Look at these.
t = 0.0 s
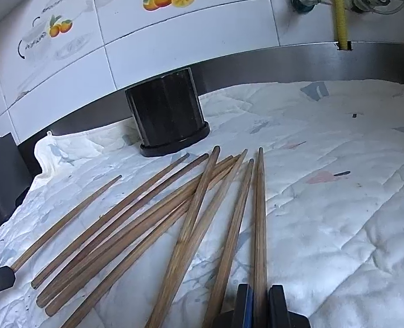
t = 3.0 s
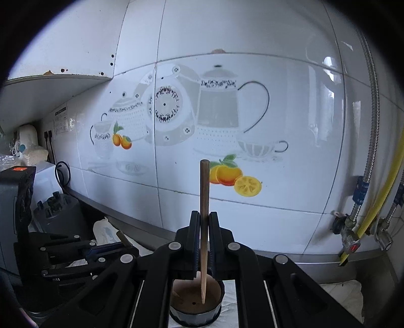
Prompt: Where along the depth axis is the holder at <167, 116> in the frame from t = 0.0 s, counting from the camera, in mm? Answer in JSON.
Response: {"answer_mm": 369}

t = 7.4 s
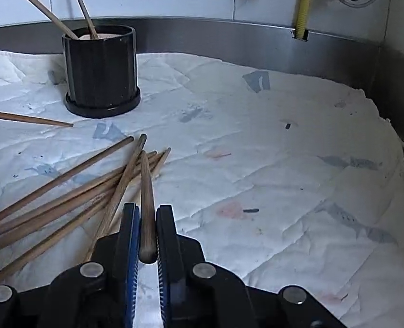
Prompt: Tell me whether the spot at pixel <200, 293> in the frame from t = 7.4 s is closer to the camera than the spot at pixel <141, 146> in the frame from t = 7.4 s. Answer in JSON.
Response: {"answer": true}

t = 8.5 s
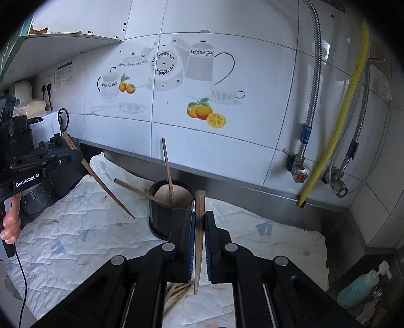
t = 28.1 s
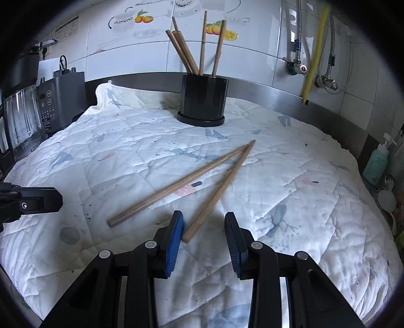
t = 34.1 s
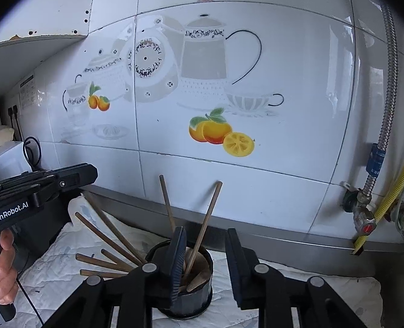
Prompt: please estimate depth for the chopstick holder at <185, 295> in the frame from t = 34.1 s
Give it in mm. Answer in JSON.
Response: {"answer_mm": 196}

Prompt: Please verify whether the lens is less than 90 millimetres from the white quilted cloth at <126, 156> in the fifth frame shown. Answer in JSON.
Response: {"answer": false}

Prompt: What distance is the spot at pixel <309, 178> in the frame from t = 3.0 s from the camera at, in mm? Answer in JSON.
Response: {"answer_mm": 211}

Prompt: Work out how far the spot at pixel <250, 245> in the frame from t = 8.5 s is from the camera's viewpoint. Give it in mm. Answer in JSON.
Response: {"answer_mm": 366}

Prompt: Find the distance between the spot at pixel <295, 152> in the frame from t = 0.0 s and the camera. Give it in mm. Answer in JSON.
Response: {"answer_mm": 260}

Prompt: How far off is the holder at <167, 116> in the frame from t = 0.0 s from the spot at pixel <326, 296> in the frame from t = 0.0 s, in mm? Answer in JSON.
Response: {"answer_mm": 316}

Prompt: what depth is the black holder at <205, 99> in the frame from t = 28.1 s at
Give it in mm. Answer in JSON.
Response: {"answer_mm": 294}

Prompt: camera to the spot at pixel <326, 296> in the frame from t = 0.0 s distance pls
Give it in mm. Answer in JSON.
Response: {"answer_mm": 101}

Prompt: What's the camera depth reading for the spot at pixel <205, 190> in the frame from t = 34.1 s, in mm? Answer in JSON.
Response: {"answer_mm": 322}

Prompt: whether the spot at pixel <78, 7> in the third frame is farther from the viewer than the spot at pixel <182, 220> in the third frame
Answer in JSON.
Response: {"answer": true}

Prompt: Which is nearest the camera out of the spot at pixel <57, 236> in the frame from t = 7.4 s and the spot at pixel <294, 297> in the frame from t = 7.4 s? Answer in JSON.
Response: {"answer": "spot at pixel <294, 297> in the frame from t = 7.4 s"}

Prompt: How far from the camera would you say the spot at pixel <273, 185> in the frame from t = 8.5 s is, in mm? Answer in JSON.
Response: {"answer_mm": 413}

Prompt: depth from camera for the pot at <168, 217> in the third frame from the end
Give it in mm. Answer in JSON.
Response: {"answer_mm": 324}

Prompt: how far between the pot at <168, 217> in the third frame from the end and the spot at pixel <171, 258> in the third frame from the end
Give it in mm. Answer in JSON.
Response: {"answer_mm": 273}

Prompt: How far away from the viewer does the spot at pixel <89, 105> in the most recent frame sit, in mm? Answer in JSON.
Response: {"answer_mm": 323}

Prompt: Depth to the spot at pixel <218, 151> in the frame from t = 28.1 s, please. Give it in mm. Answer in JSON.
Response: {"answer_mm": 236}

